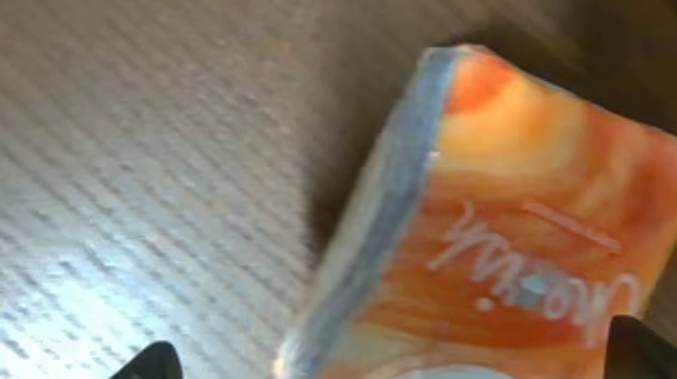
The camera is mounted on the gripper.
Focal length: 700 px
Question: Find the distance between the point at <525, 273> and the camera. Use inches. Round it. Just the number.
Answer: 4

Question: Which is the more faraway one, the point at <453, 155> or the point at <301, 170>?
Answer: point at <301, 170>

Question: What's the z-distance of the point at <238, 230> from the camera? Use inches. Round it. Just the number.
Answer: 6

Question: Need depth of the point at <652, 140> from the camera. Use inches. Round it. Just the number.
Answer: 5

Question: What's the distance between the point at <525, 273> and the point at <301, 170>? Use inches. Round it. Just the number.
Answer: 2

